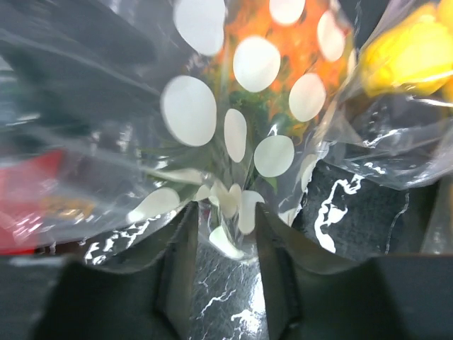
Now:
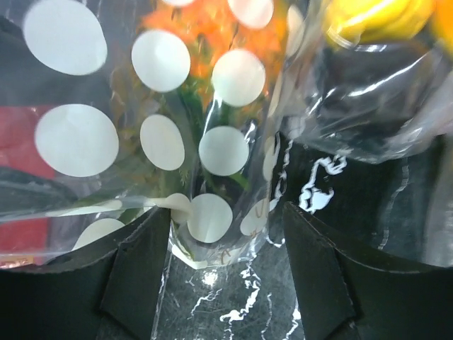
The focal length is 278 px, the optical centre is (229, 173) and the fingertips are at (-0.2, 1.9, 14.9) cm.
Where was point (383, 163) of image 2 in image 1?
[390, 189]
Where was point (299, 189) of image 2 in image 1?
[319, 204]
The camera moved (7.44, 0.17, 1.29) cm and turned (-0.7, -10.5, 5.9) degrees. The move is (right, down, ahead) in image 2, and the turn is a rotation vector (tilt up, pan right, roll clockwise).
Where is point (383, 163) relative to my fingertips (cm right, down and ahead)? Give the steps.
Match in image 1: (390, 189)
Lens distortion: small
Without the rotation = (390, 189) rotated by (0.7, 10.5, -5.9) degrees = (468, 166)
Parallax in x = 468 - 383 = 85 px
Pixels from centre = 468 - 229 = 239 px
Depth = (focal length * move right - pixels from centre * move ahead) / parallax = (278 * 7.44 - 239 * 1.29) / 85 = (2068.32 - 308.31) / 85 = 1760.01 / 85 = 20.7 cm
Right of the camera = (x - centre x) * depth / focal length = (383 - 229) * 20.7 / 278 = 11.5 cm
Down from the camera = (y - centre y) * depth / focal length = (163 - 173) * 20.7 / 278 = -0.7 cm
Offset = (right, down, depth) - fingertips = (11.5, -0.7, 20.7) - (-0.2, 1.9, 14.9) = (11.7, -2.6, 5.8) cm
Between the fingers? no
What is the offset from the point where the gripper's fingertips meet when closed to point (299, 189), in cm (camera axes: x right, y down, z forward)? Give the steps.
Match in image 1: (319, 204)
Lens distortion: small
Without the rotation = (319, 204) rotated by (0.7, 10.5, -5.9) degrees = (382, 190)
Parallax in x = 382 - 299 = 83 px
Pixels from centre = 382 - 229 = 153 px
Depth = (focal length * move right - pixels from centre * move ahead) / parallax = (278 * 7.44 - 153 * 1.29) / 83 = (2068.32 - 197.37) / 83 = 1870.95 / 83 = 22.5 cm
Right of the camera = (x - centre x) * depth / focal length = (299 - 229) * 22.5 / 278 = 5.7 cm
Down from the camera = (y - centre y) * depth / focal length = (189 - 173) * 22.5 / 278 = 1.3 cm
Offset = (right, down, depth) - fingertips = (5.7, 1.3, 22.5) - (-0.2, 1.9, 14.9) = (5.9, -0.6, 7.6) cm
Between the fingers? no
